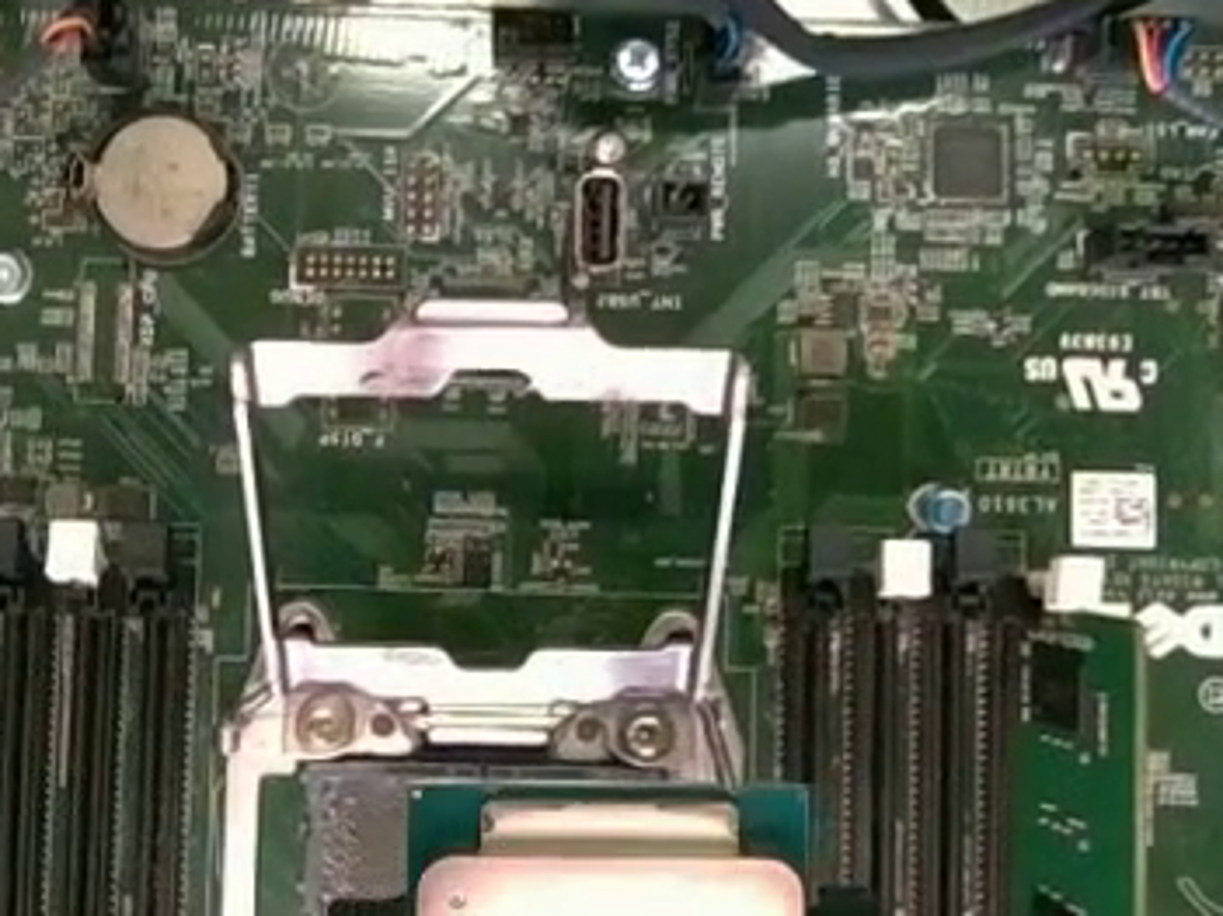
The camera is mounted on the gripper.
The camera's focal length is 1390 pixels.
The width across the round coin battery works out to 2 centimeters.
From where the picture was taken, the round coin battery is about 20 centimeters away.
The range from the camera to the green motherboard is 21 centimeters.
